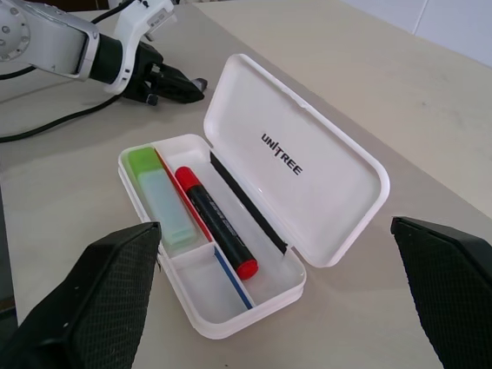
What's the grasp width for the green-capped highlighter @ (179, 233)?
approximately 2.6 cm
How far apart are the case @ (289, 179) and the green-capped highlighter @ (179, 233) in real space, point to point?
approximately 9.5 cm
